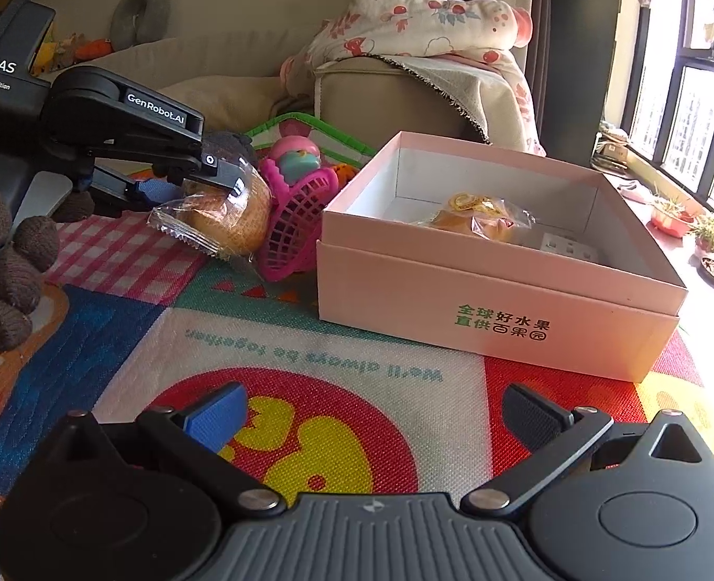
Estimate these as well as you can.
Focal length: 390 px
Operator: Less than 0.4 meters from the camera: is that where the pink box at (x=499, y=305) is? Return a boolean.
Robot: true
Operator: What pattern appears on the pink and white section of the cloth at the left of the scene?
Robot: That section of the cloth has a checked gingham pattern.
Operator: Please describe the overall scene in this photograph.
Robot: A colourful patchwork cloth lies in a bright indoor room, with an open pink box containing a wrapped item standing on it. At the left, a black gripper holds a bread-like item in clear wrapping near some brightly coloured plastic objects, while another black gripper occupies the foreground. Upholstered furniture with a patterned fabric draped over it stands in the background, and potted plants sit near a window at the right.
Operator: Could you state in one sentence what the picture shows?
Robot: The picture shows a black gripper holding a clear-wrapped, bread-like item beside an open pink box on a multicoloured cloth, with a second gripper in the foreground.
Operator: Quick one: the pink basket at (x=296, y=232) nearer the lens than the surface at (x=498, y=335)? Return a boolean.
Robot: false
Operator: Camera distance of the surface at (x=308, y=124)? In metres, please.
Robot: 0.467 meters
